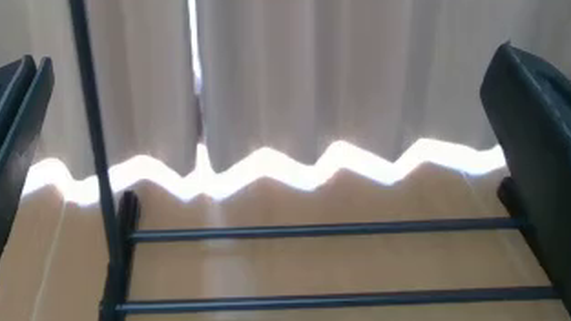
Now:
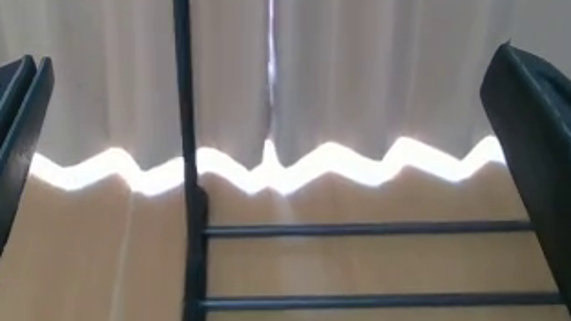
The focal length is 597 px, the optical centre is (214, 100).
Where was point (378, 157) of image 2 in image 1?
[311, 162]
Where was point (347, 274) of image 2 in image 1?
[270, 276]
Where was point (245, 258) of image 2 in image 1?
[169, 261]
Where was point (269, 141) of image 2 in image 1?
[201, 148]
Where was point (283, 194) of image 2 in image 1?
[216, 199]
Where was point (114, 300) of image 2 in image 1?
[35, 304]
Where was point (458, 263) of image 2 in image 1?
[381, 264]
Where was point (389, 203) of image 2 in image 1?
[322, 206]
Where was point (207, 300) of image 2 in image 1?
[126, 303]
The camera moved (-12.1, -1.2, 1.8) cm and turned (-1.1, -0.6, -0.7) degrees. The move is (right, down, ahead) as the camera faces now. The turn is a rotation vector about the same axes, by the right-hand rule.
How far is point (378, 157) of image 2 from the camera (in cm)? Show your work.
Same point in image 1: (311, 162)
Lens distortion: small
Without the rotation = (311, 162) rotated by (1.1, 0.6, 0.7) degrees = (317, 152)
Shift in x = 317 − 378 = -61 px
Pixels from centre = 317 − 214 = 103 px
Depth = (focal length × move right − pixels from centre × move ahead) / shift = (597 × (-12.1) − 103 × 1.8) / (-61) = (-7223.7 − 185.4) / (-61) = -7409.1 / (-61) = 121.5 cm
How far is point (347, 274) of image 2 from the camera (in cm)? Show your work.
Same point in image 1: (270, 276)
Lens distortion: small
Without the rotation = (270, 276) rotated by (1.1, 0.6, 0.7) degrees = (274, 264)
Shift in x = 274 − 347 = -73 px
Pixels from centre = 274 − 214 = 60 px
Depth = (focal length × move right − pixels from centre × move ahead) / shift = (597 × (-12.1) − 60 × 1.8) / (-73) = (-7223.7 − 108) / (-73) = -7331.7 / (-73) = 100.4 cm
